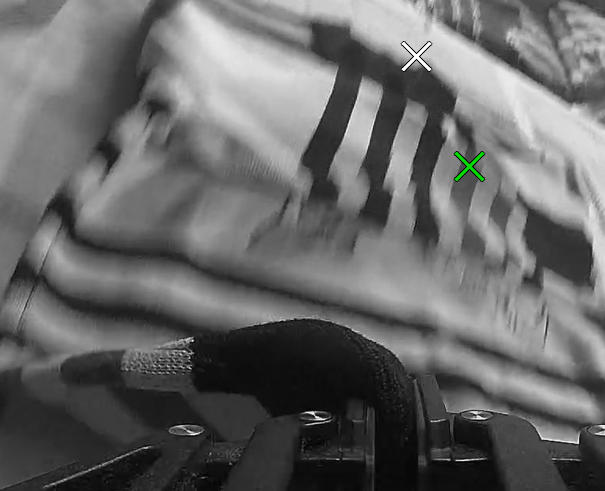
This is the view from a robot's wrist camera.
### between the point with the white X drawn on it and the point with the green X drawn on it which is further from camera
The point with the white X drawn on it.

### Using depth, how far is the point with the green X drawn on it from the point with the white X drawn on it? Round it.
20cm.

